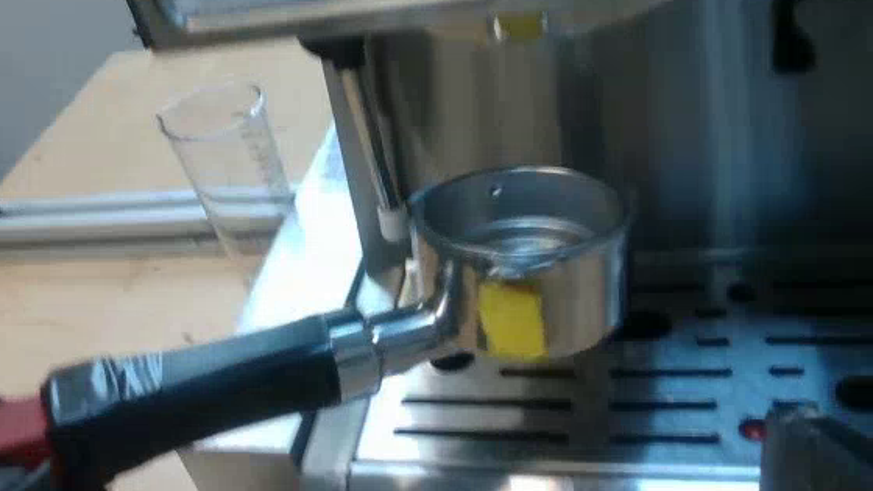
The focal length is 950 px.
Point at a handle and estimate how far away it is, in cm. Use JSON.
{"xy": [119, 412], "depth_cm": 23.6}
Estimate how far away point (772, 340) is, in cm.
35.5
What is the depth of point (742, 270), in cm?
38.5
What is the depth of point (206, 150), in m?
0.458
